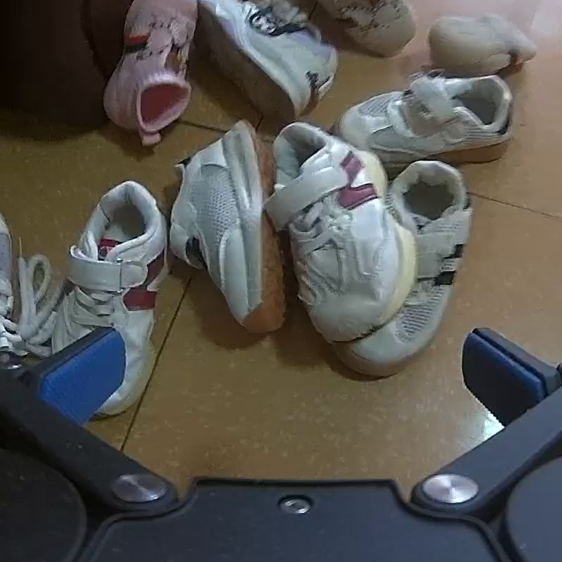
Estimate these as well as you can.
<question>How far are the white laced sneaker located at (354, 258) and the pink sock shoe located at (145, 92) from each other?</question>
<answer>Approx. 0.226 meters.</answer>
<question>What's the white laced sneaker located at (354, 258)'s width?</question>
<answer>Approx. 0.066 meters.</answer>
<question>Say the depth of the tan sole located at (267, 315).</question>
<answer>Approx. 0.329 meters.</answer>
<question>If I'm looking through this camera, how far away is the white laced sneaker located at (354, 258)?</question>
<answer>Approx. 0.316 meters.</answer>
